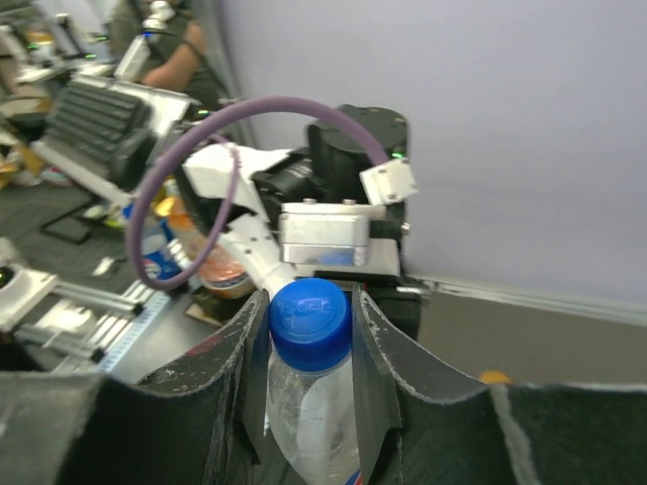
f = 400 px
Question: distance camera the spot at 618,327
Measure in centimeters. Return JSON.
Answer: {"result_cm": 63.7}

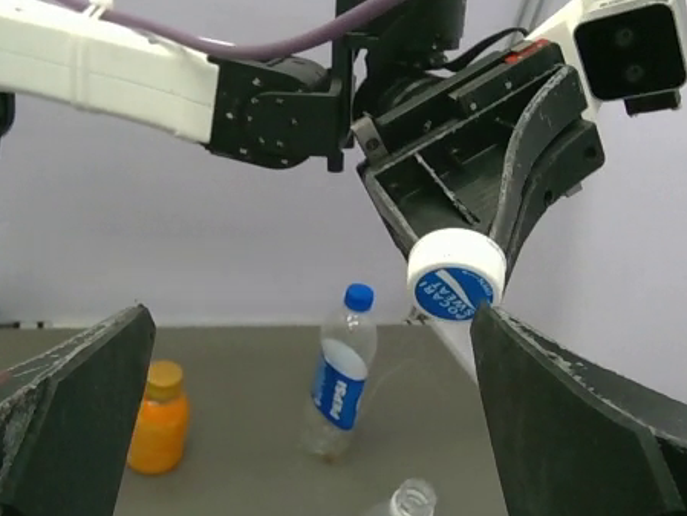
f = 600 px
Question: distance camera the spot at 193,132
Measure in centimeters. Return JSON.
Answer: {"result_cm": 34.5}

